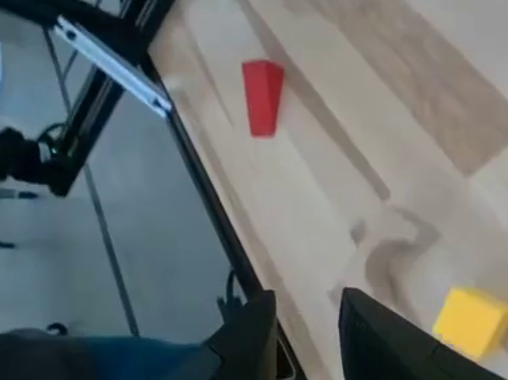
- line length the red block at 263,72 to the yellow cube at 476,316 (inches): 10
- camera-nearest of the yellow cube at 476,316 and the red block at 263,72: yellow cube
